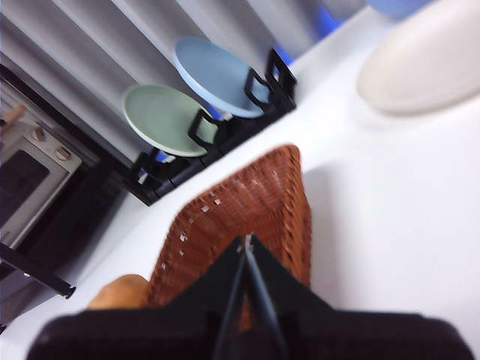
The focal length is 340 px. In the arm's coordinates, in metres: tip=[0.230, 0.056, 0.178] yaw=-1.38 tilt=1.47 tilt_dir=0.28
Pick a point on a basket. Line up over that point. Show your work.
Basket: at (240, 217)
Where the gripper would land: below the image
Gap right in the image ~ -0.107 m
Gap up in the image ~ 0.262 m
Image right, in the arm's axes = (cos(yaw), sin(yaw)) = (cos(-1.38), sin(-1.38)) = (0.190, -0.982)
Image up, in the arm's axes = (-sin(yaw), cos(yaw)) = (0.982, 0.190)
Move = gap right * image right + gap up * image up = -0.107 * (0.190, -0.982) + 0.262 * (0.982, 0.190) = (0.237, 0.155) m
Goal = tip + move = (0.230, 0.056) + (0.237, 0.155) = (0.467, 0.211) m
Distance to move = sqrt(0.237**2 + 0.155**2) = 0.283 m
Lined up to begin with (within 0.02 m)? 0.283 >= 0.02, so no
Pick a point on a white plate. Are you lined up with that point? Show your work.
White plate: at (424, 63)
Where the gripper would land: below the image
Gap right in the image ~ 0.176 m
Gap up in the image ~ 0.333 m
Image right, in the arm's axes = (cos(yaw), sin(yaw)) = (cos(-1.38), sin(-1.38)) = (0.190, -0.982)
Image up, in the arm's axes = (-sin(yaw), cos(yaw)) = (0.982, 0.190)
Move = gap right * image right + gap up * image up = 0.176 * (0.190, -0.982) + 0.333 * (0.982, 0.190) = (0.360, -0.110) m
Goal = tip + move = (0.230, 0.056) + (0.360, -0.110) = (0.590, -0.054) m
Distance to move = sqrt(0.360**2 + (-0.110)**2) = 0.376 m
Lined up (within 0.02 m)? 0.376 >= 0.02, so no
